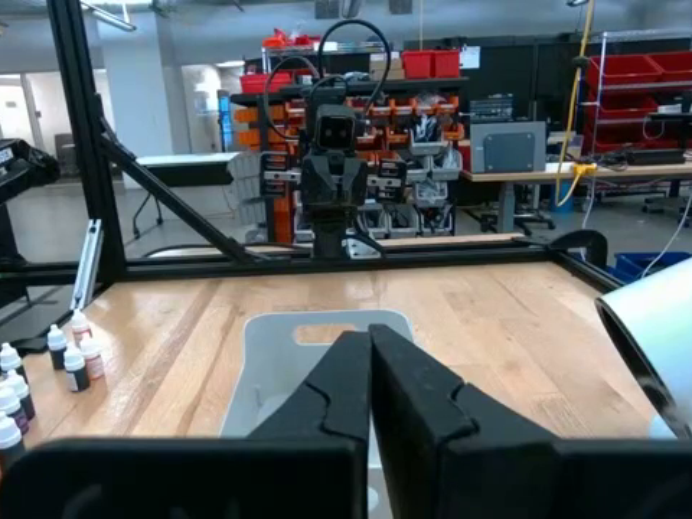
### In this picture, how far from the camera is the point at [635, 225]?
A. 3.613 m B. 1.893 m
A.

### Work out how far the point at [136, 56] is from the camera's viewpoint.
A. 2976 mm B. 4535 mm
B.

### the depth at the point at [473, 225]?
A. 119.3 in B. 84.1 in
A.

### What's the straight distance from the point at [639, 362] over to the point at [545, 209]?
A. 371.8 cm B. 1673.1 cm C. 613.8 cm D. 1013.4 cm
A.

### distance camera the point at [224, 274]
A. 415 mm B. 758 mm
B.

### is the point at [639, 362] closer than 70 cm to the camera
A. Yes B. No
A.

